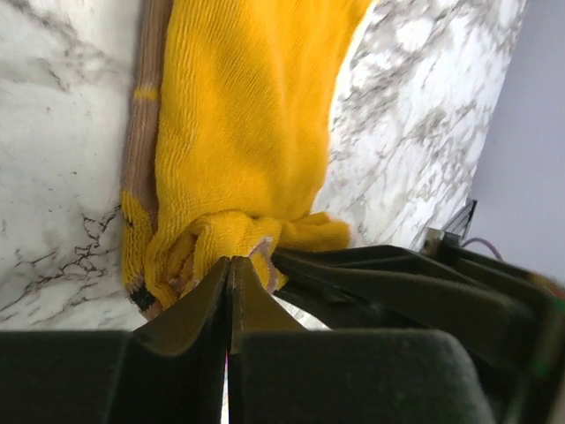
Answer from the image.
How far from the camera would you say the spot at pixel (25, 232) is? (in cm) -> Its depth is about 12.0 cm.
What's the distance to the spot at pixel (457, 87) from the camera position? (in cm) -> Close to 46.9 cm.
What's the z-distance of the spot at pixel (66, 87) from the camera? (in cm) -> Looks like 11.7 cm.
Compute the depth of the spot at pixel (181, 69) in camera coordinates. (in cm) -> It's about 13.5 cm away.
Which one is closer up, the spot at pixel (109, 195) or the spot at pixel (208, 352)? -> The spot at pixel (208, 352) is in front.
